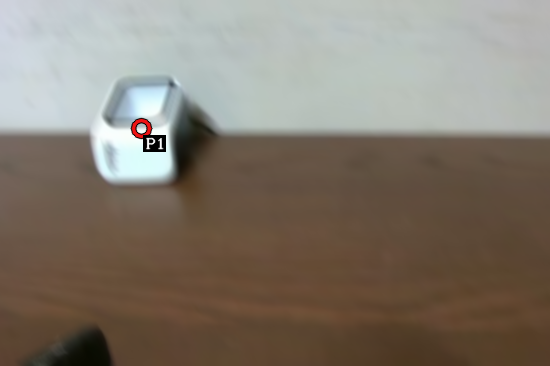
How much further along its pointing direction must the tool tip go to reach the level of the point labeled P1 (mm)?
395 mm
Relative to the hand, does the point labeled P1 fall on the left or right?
left
